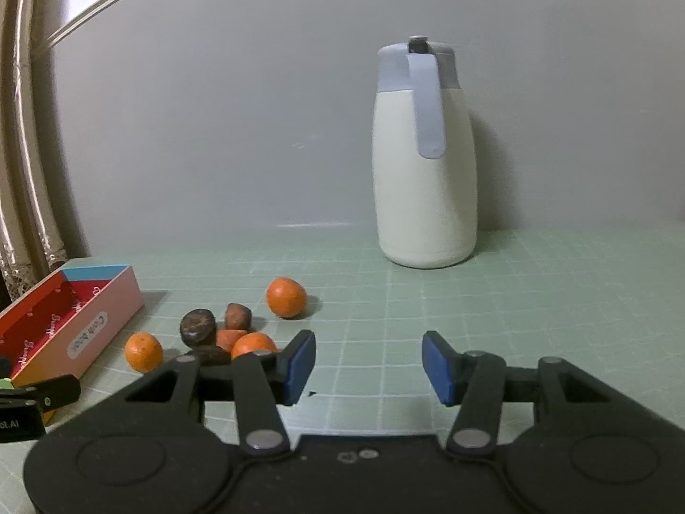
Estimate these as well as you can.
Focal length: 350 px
- If the hand sits mid-frame, which side of it, left or right, has more room to spare because of the dark fruit @ [198, 327]?
= right
- In the horizontal range covered by the grey lid @ [392, 58] and the tiny orange fruit @ [287, 297], is the tiny orange fruit @ [287, 297] at the right or left end?
= left
- If you scanned the image starting at its right edge, which would you reach last, the dark fruit @ [198, 327] or the grey lid @ [392, 58]?
= the dark fruit
